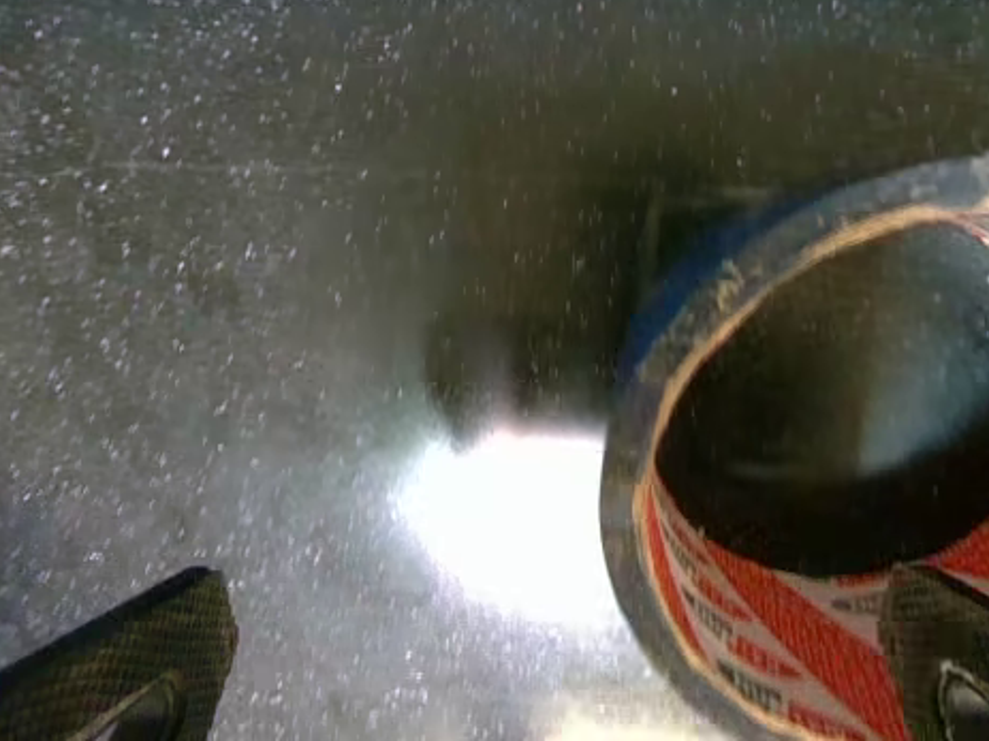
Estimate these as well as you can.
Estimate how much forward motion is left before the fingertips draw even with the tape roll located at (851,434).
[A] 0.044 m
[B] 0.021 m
A
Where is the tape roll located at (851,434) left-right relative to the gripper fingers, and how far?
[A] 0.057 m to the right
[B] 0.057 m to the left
A
